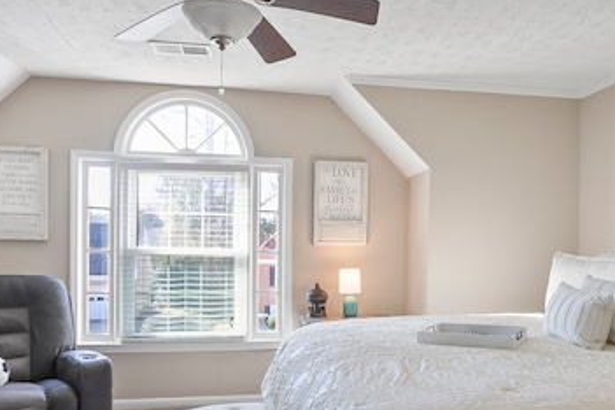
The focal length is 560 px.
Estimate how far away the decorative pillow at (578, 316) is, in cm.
217.8
